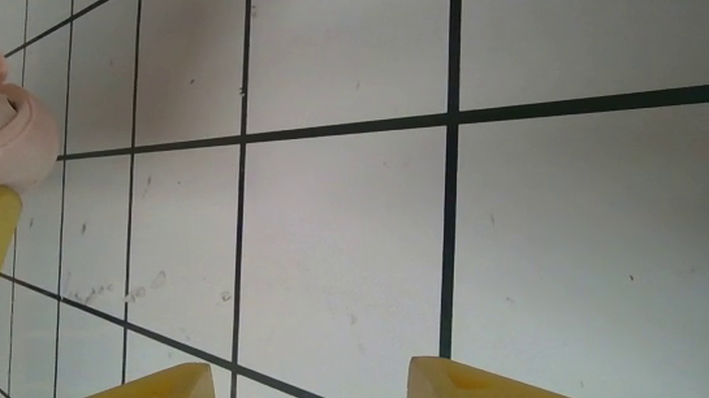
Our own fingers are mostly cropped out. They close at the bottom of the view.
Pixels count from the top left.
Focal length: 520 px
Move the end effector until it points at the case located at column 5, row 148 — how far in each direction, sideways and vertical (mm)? 83 to the left, 21 up
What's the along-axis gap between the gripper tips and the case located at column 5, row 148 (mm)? 65
